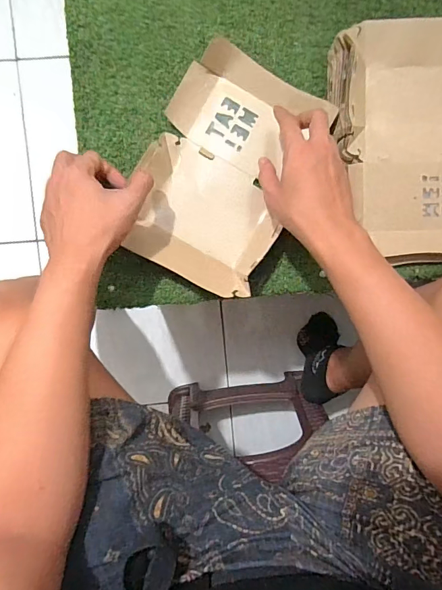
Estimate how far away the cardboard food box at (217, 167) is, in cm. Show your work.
Edges: (268, 70), (168, 271)
Actual size: about 28.5 cm
Apparent size = sqrt((268 - 168)^2 + (271 - 70)^2) = 225 px
Focal length: about 400 px
Depth = focal length * actual size / apparent size = 400 * 28.5 / 225 = 50.7 cm
